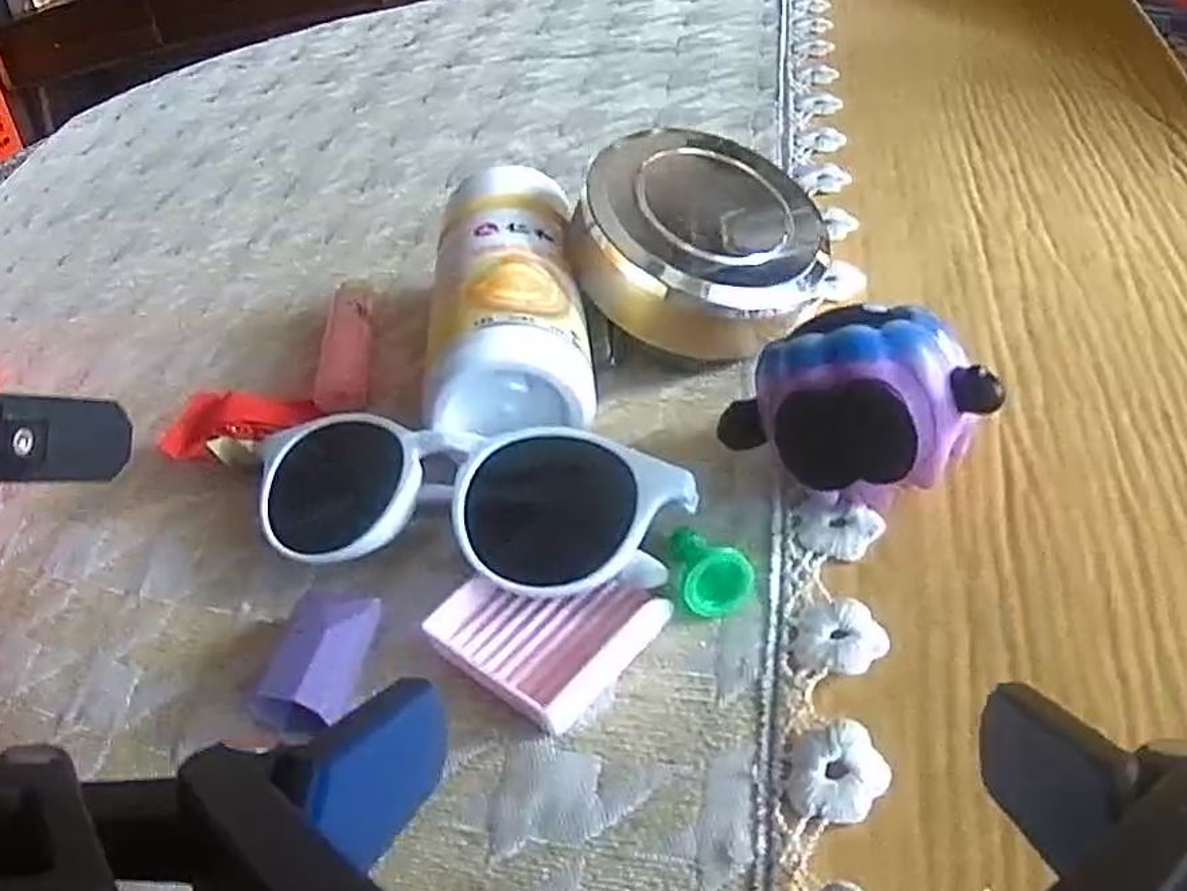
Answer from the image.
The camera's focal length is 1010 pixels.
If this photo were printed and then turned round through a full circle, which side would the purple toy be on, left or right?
Right
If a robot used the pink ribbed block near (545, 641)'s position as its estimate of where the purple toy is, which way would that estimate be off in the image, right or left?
Left
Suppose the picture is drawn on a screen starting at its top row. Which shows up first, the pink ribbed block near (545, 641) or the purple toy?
The purple toy
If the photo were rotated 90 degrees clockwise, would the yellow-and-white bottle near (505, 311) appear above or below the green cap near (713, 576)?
Above
